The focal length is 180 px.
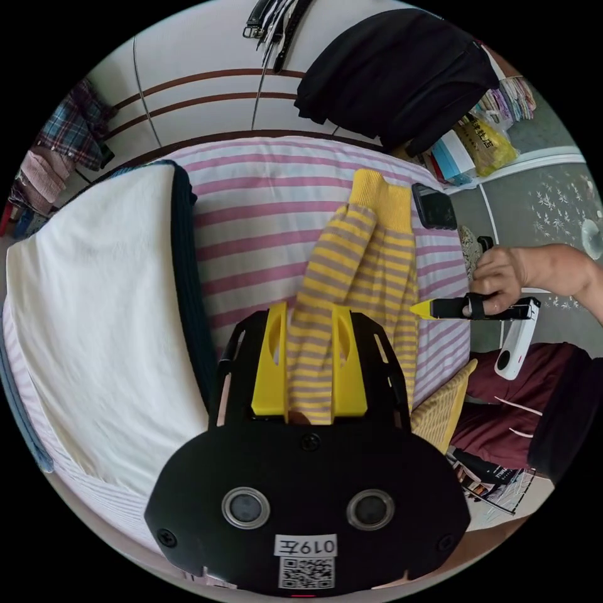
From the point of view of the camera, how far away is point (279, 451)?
4.3 centimetres

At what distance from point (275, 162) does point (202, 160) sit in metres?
0.067

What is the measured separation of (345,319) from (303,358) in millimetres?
66

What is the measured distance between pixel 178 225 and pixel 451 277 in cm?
36.3

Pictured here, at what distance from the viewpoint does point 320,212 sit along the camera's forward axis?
149 mm

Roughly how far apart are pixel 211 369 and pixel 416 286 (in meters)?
0.221

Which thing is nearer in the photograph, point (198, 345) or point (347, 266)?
point (198, 345)

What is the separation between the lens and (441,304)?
0.507 ft

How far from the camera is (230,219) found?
0.125m

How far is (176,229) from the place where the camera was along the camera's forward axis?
0.070 metres

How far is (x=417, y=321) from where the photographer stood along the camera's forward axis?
0.199 m

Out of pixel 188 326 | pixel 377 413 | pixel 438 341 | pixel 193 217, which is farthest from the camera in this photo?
pixel 438 341

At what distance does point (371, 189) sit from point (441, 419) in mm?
477

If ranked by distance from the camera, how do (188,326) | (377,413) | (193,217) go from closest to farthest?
1. (377,413)
2. (188,326)
3. (193,217)

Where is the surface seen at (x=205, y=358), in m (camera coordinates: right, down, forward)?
(-0.064, 0.034, 0.103)

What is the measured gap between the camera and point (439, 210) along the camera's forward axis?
219 millimetres

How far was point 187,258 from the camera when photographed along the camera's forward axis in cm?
8.3

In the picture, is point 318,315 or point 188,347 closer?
point 188,347

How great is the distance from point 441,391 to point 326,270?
0.316 meters

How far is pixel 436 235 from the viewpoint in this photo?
224 millimetres

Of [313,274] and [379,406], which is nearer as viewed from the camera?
[379,406]

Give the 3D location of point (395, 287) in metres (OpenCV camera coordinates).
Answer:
(0.094, -0.018, 0.166)

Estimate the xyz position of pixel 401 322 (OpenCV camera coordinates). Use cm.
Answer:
(11.4, 1.9, 18.6)
